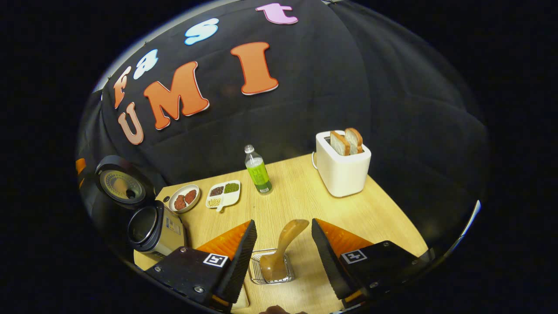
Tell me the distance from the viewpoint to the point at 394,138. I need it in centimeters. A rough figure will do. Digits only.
51

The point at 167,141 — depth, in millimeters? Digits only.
559

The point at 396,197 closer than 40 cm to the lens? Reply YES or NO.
NO

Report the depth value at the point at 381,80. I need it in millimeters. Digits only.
423

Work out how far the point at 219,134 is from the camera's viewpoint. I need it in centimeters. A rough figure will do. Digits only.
60

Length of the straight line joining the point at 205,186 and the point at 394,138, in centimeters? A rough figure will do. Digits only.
97

